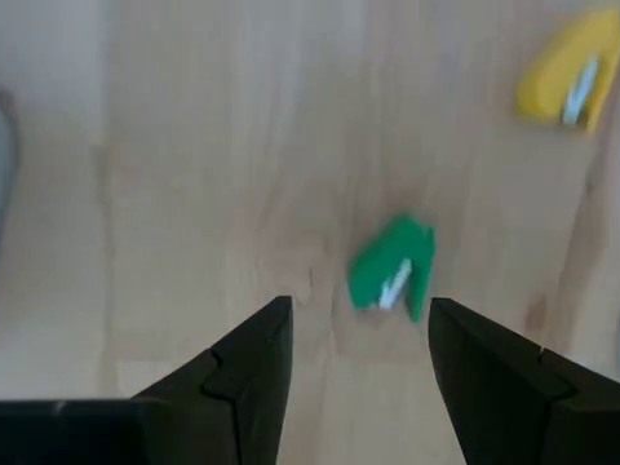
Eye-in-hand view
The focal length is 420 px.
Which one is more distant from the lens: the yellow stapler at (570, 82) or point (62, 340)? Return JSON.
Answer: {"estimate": "point (62, 340)"}
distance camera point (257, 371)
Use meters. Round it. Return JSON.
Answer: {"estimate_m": 0.07}
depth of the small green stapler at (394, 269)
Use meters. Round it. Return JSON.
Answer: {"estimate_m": 0.16}
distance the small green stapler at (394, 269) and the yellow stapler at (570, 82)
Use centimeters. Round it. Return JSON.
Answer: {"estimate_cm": 9}
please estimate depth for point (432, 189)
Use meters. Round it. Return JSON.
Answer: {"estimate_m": 0.16}
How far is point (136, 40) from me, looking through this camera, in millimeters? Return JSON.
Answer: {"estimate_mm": 152}
